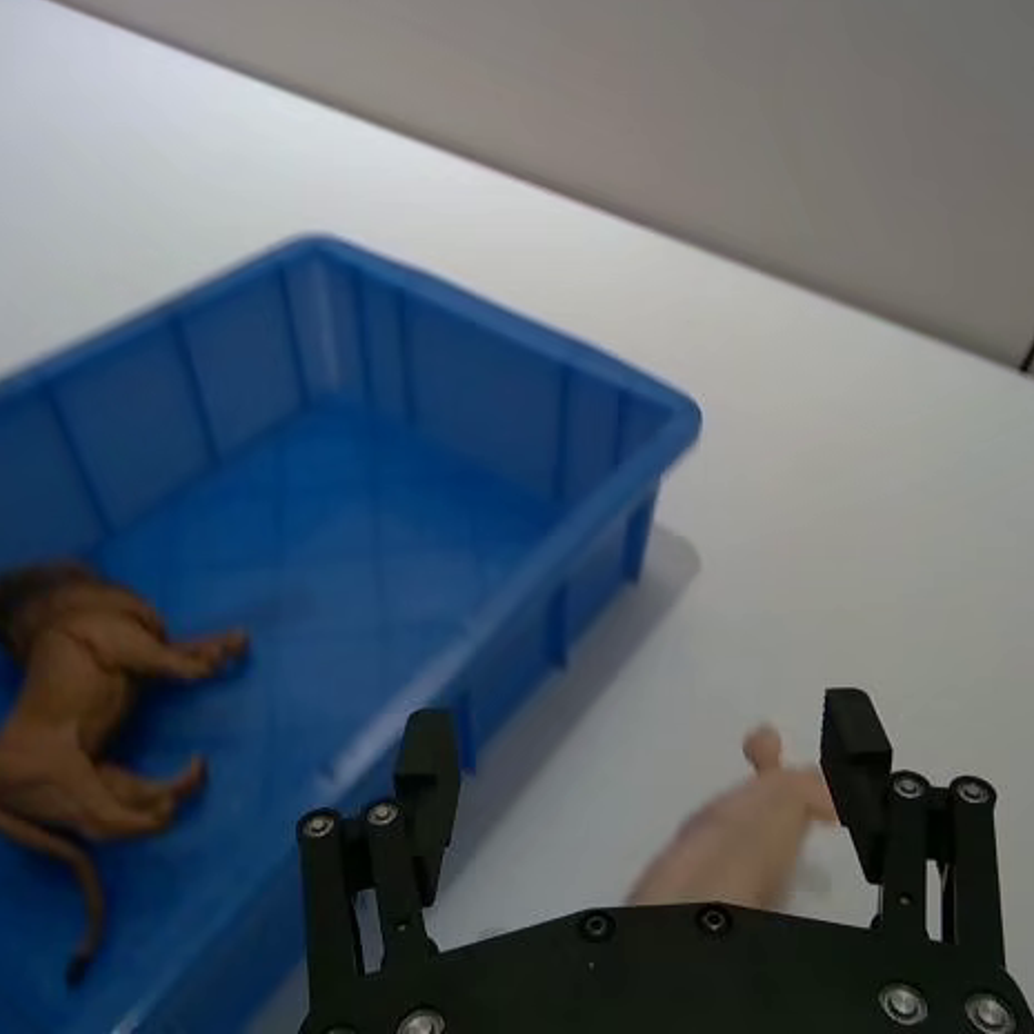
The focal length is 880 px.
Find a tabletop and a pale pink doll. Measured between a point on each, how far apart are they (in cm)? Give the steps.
Tabletop: at (1021, 543), depth ≈ 36.1 cm
Pale pink doll: at (728, 837), depth ≈ 20.7 cm
Offset across the image ≈ 15.5 cm
Depth offset = 36.1 - 20.7 = 15.4 cm
Distance = √(offset across the image² + depth offset²) = √(15.5² + 15.4²) = 21.8 cm
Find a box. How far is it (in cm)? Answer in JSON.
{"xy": [508, 323], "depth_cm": 30.8}
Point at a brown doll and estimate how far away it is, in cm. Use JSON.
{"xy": [72, 699], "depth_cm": 22.8}
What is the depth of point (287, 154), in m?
0.535
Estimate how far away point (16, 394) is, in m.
0.257
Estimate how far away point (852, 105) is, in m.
0.432
